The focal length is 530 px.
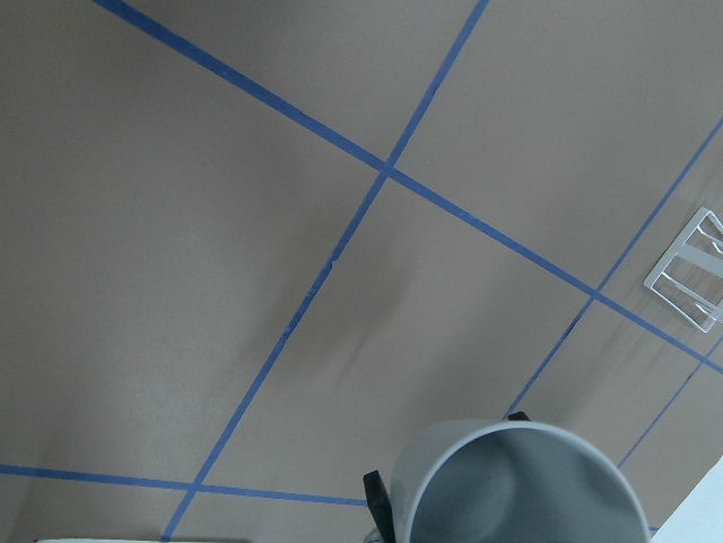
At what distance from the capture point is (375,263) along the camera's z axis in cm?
53.5

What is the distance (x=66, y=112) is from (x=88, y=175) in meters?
0.046

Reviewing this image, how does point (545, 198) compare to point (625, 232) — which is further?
point (625, 232)

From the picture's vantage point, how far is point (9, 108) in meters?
0.347

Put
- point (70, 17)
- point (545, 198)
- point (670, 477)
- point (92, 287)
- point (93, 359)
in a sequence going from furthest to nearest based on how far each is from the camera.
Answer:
point (670, 477) > point (545, 198) > point (93, 359) > point (92, 287) > point (70, 17)

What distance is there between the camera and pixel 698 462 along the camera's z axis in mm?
1155

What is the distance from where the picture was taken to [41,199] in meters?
0.380

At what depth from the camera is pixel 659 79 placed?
586mm

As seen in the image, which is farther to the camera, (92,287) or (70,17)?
(92,287)

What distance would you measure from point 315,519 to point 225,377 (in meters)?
0.280

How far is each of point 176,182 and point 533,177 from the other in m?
0.370

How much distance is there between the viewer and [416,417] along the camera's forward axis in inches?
26.47

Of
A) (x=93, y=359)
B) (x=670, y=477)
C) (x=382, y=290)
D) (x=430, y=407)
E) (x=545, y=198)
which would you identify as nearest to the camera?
(x=93, y=359)

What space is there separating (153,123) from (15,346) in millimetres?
211

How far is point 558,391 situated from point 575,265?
22.1 cm

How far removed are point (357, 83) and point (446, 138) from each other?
0.359 feet

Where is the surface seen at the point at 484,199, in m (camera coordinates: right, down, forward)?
(0.129, -0.079, 0.557)

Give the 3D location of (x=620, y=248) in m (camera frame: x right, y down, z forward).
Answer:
(0.341, -0.035, 0.693)

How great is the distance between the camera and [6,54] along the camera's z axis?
33.4 centimetres

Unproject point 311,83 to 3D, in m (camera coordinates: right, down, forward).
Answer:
(-0.041, -0.155, 0.425)

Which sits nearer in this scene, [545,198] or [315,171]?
[315,171]

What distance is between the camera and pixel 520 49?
49.3 centimetres

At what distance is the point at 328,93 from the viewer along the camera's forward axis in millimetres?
434
